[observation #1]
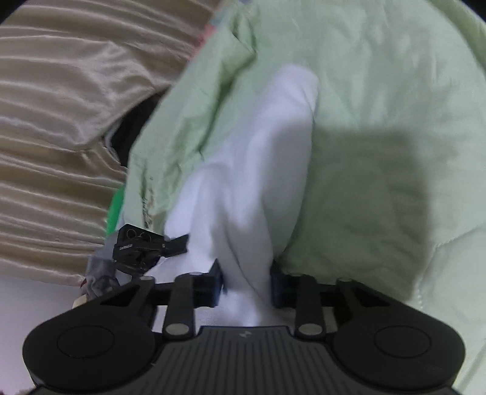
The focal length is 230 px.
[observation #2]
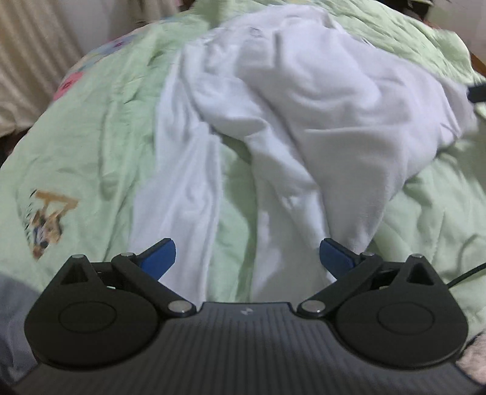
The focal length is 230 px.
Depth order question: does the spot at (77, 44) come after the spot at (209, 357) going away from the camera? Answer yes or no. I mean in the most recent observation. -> yes
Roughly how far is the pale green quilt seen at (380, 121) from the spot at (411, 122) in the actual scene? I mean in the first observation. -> 2.5 cm
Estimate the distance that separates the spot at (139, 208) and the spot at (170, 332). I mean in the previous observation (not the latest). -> 68.1 cm
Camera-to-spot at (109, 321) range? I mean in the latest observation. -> 5.0 cm
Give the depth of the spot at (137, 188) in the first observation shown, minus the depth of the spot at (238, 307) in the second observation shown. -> 60.9 cm
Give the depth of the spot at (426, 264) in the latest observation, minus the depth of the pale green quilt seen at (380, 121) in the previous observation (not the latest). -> -5.7 cm
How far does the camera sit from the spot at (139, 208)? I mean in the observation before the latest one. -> 65.6 cm
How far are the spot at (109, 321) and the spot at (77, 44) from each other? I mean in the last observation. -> 160.1 cm
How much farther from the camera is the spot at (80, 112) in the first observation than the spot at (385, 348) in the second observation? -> 66.1 cm
